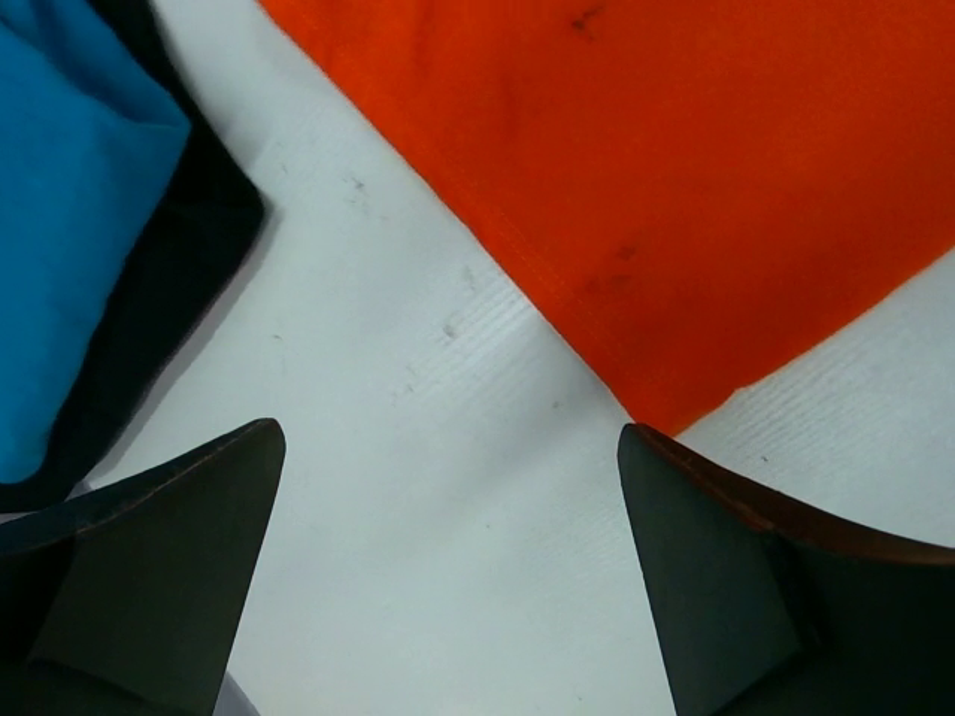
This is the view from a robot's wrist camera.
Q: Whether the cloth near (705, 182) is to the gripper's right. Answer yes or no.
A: Yes
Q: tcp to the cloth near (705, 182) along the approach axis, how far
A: 12.7 cm
